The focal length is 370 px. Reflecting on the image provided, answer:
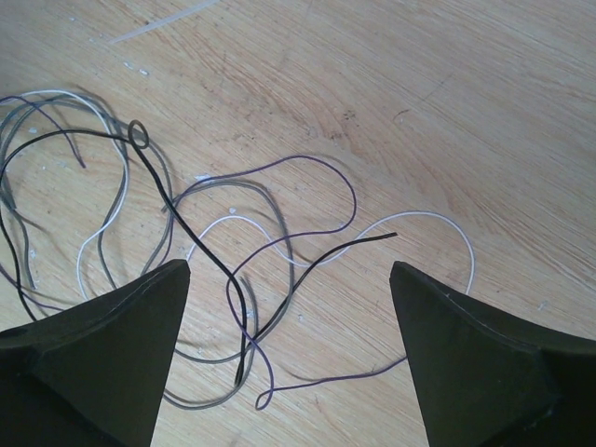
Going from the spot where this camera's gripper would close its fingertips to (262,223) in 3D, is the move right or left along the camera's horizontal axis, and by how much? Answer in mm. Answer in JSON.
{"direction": "left", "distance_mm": 26}

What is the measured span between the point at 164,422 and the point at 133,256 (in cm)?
14.6

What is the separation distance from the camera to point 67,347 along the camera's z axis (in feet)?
0.230

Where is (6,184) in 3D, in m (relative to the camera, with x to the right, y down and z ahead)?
(-0.258, -0.036, 0.317)

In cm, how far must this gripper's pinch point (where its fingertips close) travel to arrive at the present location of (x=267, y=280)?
16.0

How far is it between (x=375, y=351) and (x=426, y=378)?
0.648 feet

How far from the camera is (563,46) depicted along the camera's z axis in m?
0.289

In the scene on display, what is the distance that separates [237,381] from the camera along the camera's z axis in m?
0.308

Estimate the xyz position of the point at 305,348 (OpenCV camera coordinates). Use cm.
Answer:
(0.5, 10.2, 30.5)

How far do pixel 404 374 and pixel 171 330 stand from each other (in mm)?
231

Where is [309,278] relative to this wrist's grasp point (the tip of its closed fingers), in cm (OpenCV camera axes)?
(1.3, 2.6, 15.5)

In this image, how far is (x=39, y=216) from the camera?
316 mm

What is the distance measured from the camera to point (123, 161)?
310 millimetres

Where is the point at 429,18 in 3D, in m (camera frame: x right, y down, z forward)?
(0.105, -0.169, 0.294)

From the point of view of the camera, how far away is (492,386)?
0.076 metres

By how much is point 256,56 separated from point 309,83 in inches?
1.97

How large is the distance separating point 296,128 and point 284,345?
181 millimetres

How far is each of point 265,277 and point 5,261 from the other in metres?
0.232

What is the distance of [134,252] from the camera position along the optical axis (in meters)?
0.312

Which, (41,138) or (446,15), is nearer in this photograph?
(446,15)

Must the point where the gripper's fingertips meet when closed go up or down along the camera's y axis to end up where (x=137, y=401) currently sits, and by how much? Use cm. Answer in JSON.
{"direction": "down", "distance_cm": 3.2}

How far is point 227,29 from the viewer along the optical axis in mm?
304

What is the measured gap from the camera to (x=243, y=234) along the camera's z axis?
0.306 meters
